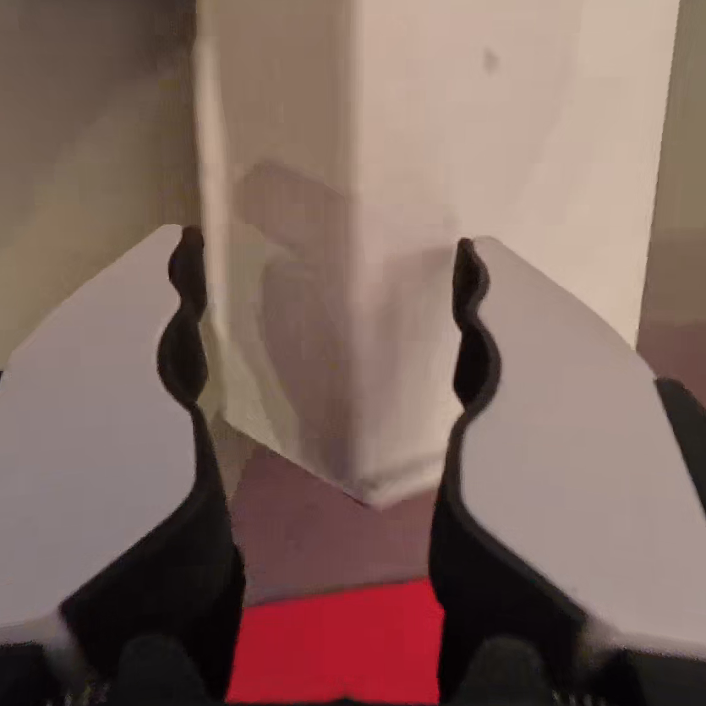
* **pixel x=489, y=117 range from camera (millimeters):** 138
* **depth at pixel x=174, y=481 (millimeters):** 76
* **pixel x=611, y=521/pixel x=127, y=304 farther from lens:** pixel x=127, y=304
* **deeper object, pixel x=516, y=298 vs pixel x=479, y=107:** pixel x=479, y=107
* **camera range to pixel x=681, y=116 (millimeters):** 226
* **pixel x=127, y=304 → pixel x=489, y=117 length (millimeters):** 84
